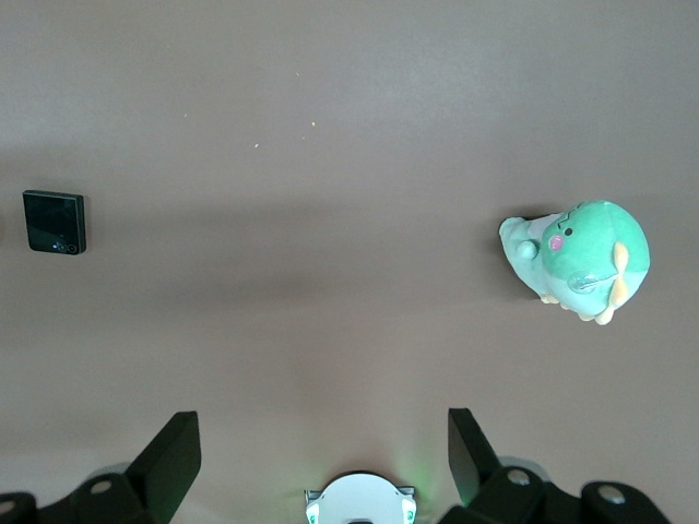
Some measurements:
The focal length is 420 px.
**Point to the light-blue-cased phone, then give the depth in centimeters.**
Not visible.

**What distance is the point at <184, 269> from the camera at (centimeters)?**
60.9 centimetres.

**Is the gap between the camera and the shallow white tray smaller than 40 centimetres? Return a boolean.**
Not in the image.

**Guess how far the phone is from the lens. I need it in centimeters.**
57.3 centimetres.

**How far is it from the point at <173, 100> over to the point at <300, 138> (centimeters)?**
17.1 centimetres.

